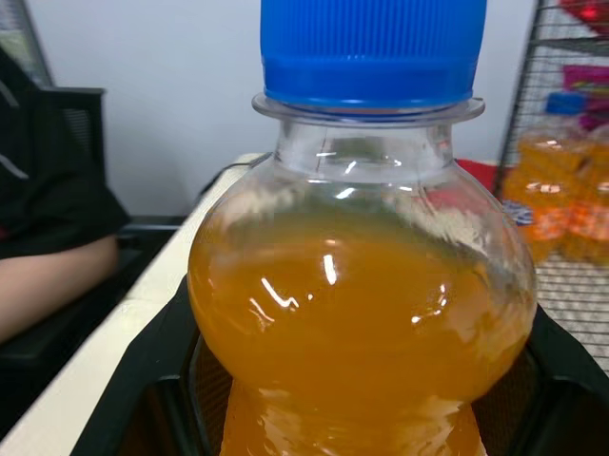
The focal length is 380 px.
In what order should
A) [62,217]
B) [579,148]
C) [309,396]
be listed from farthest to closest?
[62,217] > [579,148] > [309,396]

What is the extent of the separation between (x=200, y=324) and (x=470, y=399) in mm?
47

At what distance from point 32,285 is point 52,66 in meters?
0.700

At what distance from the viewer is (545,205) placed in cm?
34.1

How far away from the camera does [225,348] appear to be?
0.198ft

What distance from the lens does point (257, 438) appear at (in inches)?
2.74

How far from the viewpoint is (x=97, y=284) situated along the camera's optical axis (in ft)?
1.583

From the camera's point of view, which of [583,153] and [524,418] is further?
[583,153]

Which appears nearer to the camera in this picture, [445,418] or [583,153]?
[445,418]

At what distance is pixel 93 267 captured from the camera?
0.460m

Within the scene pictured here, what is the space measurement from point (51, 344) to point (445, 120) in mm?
475

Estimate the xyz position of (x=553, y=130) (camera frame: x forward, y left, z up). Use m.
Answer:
(0.328, -0.221, 0.088)

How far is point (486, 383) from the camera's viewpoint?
0.204 feet

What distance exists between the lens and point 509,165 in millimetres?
353

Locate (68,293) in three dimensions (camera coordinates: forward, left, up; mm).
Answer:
(436, 277, -75)

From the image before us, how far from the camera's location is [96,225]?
18.28 inches

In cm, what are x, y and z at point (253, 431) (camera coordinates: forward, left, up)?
(6.9, 0.9, -3.8)

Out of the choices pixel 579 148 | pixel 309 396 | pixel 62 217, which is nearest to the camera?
pixel 309 396

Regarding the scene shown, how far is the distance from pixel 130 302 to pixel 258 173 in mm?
359

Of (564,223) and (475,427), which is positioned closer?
(475,427)

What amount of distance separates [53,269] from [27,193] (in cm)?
9.5

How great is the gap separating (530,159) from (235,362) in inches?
14.22

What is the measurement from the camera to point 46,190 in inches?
17.40
